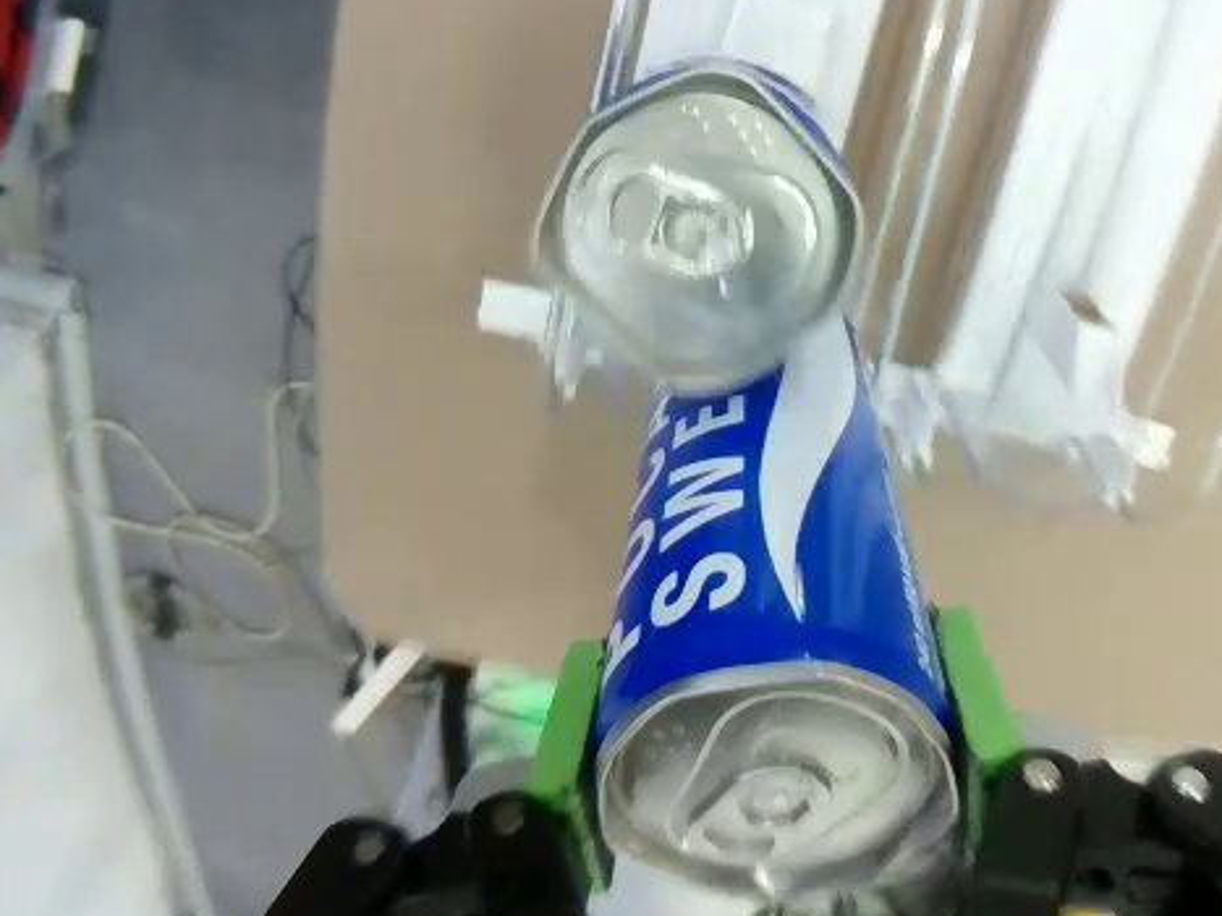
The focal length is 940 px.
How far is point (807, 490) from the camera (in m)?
0.14
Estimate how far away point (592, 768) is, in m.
0.12
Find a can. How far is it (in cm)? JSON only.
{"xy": [775, 715], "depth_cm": 11.0}
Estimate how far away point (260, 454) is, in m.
1.36
